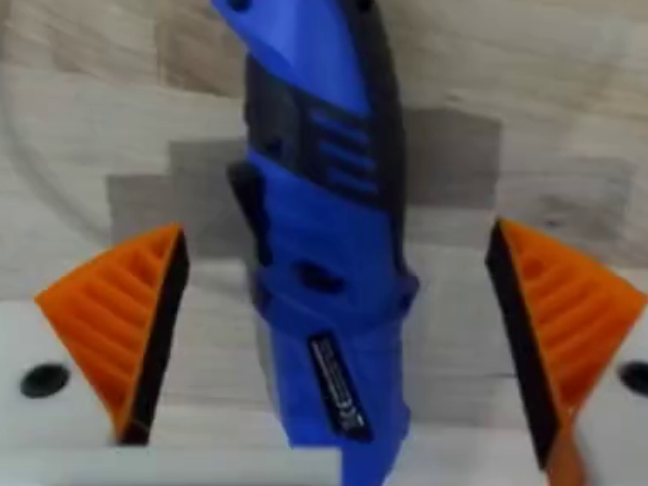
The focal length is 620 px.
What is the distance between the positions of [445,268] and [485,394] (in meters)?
0.070

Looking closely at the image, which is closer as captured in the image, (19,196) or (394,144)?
(394,144)

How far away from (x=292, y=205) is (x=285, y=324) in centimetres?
4.2

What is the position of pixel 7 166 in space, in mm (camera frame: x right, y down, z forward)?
(-107, -26, 211)

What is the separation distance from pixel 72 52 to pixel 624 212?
0.204 meters

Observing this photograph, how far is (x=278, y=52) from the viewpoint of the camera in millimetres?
165

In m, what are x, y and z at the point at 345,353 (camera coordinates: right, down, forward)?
(0.007, 0.036, 0.206)

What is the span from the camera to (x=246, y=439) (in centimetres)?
28.1

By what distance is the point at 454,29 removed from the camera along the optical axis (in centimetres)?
19.9

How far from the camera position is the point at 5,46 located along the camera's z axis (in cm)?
19.3

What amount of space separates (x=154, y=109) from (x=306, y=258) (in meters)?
0.071

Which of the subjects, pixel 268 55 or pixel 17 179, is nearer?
pixel 268 55

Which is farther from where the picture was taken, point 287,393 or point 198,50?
point 287,393

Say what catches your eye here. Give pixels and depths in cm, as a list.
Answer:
- blue screwdriver (319,246): 19.0 cm

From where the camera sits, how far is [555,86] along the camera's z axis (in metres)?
0.211

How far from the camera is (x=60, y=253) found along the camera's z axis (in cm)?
22.9

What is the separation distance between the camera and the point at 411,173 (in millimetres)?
223

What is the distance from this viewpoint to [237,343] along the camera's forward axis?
254mm
